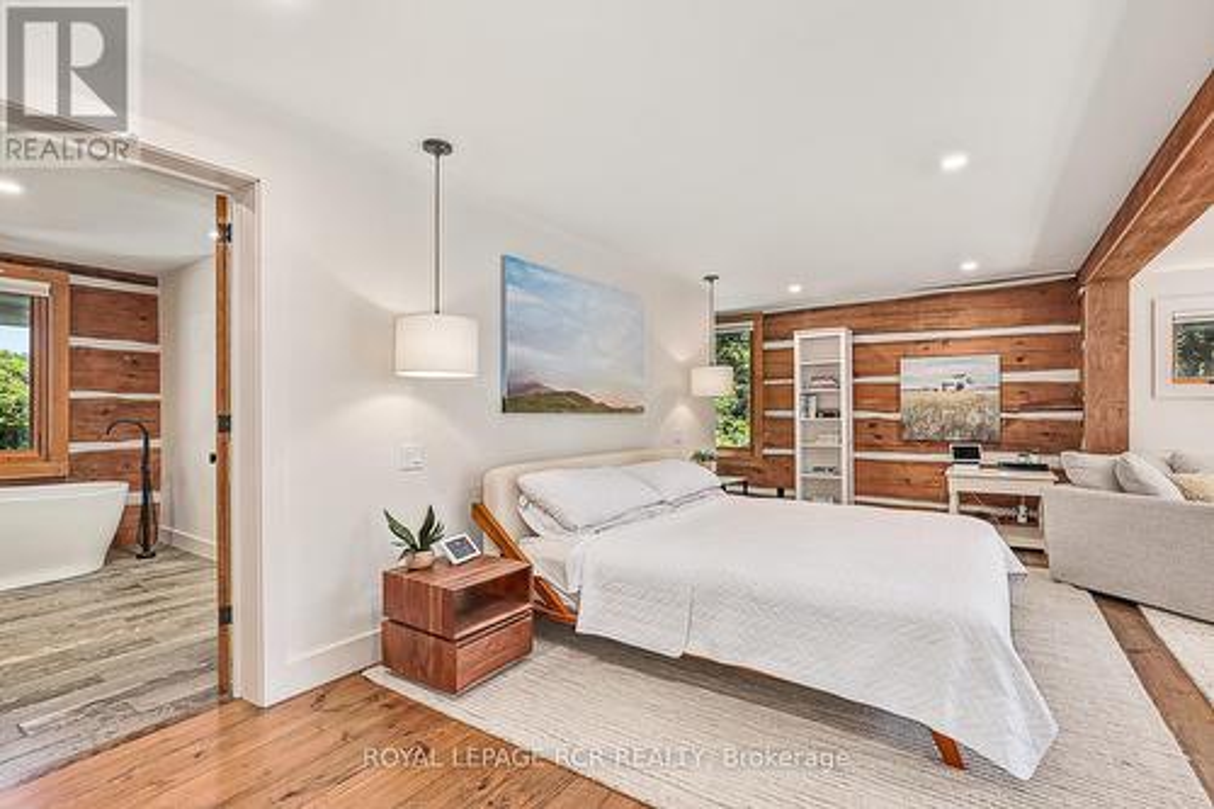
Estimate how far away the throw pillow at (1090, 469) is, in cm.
394.7
